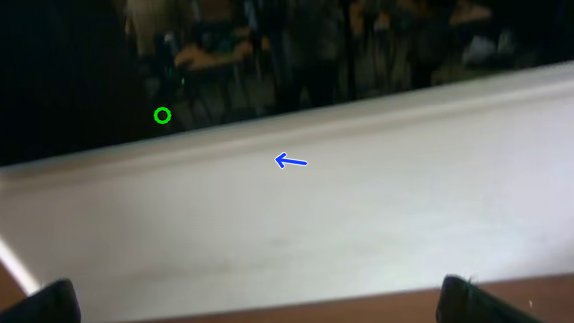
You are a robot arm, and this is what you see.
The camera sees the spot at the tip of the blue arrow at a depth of 22.9 inches.
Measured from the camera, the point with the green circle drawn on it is 23.2 inches away.
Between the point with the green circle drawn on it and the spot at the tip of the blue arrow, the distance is 7.9 inches.
